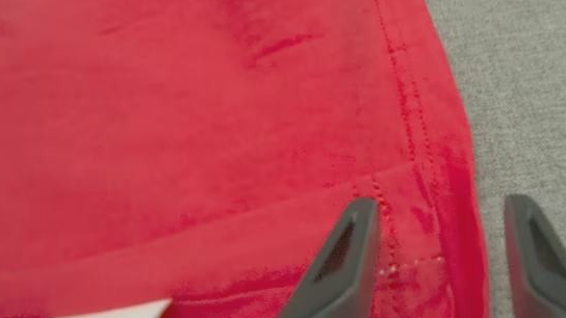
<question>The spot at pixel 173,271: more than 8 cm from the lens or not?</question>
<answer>yes</answer>
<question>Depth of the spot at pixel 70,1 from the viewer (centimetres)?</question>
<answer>approx. 23.5 cm</answer>
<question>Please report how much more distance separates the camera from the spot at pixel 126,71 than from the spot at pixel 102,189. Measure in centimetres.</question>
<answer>approx. 3.4 cm</answer>
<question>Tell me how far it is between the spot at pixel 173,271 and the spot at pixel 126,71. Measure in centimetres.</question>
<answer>approx. 9.0 cm</answer>
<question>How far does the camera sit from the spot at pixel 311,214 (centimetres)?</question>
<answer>approx. 13.1 cm</answer>
